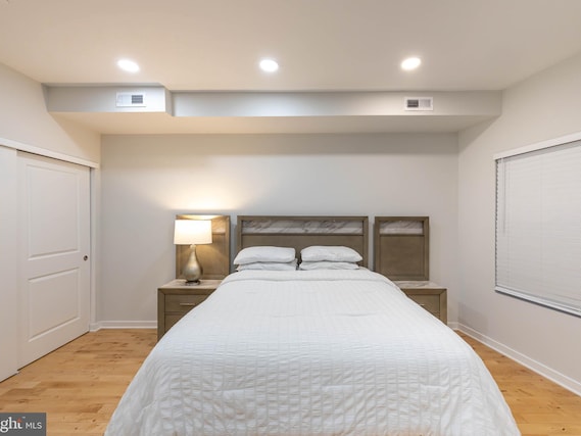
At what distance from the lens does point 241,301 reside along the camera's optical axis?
6.85 feet

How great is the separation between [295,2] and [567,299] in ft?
9.05

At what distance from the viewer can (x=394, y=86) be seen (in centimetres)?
278

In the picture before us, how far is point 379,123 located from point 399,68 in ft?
2.31

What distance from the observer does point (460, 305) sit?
3.47 meters

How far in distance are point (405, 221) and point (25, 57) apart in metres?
3.60

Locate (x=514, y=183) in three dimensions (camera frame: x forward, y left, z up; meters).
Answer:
(2.76, -2.00, 0.31)

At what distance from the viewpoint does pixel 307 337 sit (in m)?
1.52

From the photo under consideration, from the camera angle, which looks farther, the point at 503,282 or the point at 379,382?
the point at 503,282

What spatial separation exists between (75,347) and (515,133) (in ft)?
14.9

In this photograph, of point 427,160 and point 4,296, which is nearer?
point 4,296

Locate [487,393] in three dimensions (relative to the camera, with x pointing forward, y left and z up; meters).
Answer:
(1.37, -0.87, -0.78)

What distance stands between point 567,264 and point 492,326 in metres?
0.99

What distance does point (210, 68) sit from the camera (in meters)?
2.52

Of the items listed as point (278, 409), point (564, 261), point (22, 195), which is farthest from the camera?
point (22, 195)

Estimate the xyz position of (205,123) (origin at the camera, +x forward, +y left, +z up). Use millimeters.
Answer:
(3184, 834, 941)

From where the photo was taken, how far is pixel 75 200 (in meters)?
3.33

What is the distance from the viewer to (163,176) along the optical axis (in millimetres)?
3636

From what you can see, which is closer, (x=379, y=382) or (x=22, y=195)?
(x=379, y=382)

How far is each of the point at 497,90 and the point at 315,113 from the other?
1.70 meters

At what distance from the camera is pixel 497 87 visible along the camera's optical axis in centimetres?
278

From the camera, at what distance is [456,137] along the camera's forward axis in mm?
3493

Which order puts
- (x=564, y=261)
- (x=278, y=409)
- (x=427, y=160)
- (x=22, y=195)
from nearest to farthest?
(x=278, y=409), (x=564, y=261), (x=22, y=195), (x=427, y=160)
